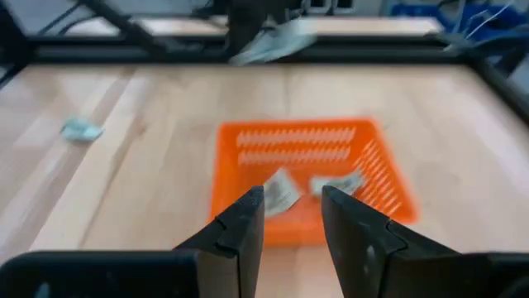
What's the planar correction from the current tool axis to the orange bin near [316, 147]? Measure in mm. 41 mm to the right / 39 mm down
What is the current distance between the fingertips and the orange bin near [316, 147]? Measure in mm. 175 mm
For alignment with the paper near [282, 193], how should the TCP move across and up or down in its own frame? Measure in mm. 4 mm to the right / 72 mm down
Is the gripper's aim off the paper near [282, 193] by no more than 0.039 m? No
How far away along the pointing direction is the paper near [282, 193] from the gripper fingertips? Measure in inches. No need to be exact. 5 in
